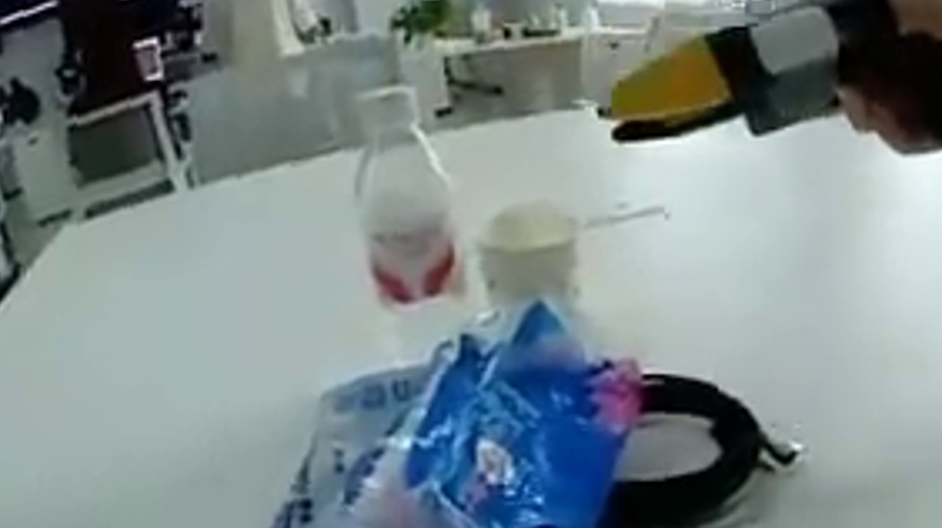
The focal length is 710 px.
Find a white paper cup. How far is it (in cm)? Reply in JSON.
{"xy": [529, 242], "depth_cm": 41.3}
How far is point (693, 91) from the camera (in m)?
0.269
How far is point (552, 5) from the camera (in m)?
4.919
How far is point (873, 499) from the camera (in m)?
0.300
